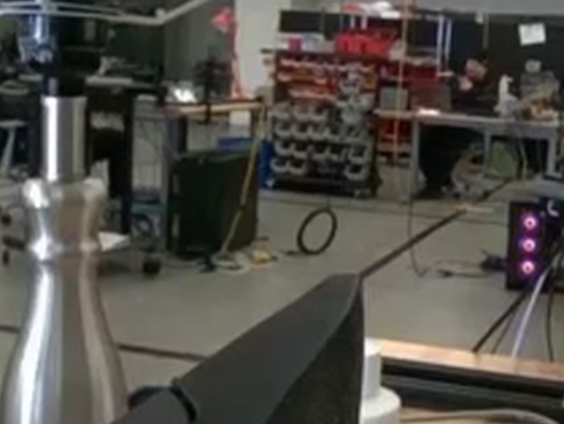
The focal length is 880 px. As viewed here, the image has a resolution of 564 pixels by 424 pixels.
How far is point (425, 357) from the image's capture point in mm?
920

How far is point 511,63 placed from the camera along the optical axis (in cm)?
522.9

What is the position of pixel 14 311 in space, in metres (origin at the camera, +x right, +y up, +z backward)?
(-1.007, -0.381, -3.685)

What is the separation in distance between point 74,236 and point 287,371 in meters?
0.408

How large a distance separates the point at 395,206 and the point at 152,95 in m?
1.750

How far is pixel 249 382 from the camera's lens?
0.256 ft

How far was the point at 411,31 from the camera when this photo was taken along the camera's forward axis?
17.949 feet

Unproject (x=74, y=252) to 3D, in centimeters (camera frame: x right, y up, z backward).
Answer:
(-10.2, -2.0, -47.7)

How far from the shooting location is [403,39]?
5425mm

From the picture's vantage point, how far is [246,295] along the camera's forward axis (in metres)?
4.007

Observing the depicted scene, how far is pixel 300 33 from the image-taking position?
555.5 cm

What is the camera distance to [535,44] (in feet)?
16.863

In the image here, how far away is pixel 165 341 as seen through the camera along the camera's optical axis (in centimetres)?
343.5

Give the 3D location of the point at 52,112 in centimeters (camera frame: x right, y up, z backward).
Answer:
(-11.3, 5.2, -47.3)
